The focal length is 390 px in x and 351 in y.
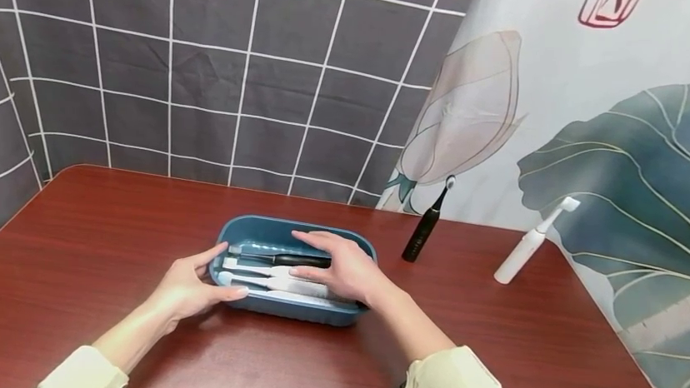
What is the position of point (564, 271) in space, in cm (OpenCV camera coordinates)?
(38.3, 15.0, 80.1)

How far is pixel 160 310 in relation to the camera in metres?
0.42

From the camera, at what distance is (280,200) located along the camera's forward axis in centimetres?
79.1

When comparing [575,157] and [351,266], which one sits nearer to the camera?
[351,266]

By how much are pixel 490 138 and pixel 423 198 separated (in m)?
0.17

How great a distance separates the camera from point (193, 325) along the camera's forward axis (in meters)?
0.53

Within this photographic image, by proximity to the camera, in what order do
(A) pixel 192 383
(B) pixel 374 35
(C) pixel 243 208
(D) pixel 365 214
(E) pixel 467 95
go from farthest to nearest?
1. (D) pixel 365 214
2. (C) pixel 243 208
3. (E) pixel 467 95
4. (B) pixel 374 35
5. (A) pixel 192 383

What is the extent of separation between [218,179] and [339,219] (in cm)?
26.0

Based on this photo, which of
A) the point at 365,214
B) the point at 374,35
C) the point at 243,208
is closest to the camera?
the point at 374,35

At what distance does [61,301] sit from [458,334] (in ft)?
1.84

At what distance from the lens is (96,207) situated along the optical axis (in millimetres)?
609

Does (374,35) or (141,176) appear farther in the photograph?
(141,176)

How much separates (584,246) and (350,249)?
0.49 metres

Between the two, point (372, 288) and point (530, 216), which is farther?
point (530, 216)

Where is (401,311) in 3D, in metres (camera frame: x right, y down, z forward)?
(0.063, 0.152, 0.496)

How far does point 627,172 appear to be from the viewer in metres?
0.74

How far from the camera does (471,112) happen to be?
67.5cm

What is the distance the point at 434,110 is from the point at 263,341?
50.0 cm

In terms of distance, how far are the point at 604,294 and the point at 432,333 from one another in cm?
43.4

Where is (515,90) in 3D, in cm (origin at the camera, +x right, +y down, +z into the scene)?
(26.6, -18.5, 66.6)

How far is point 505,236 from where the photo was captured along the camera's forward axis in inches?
33.97

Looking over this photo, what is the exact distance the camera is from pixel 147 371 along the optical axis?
47.6 cm

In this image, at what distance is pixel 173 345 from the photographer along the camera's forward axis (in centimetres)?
50.6
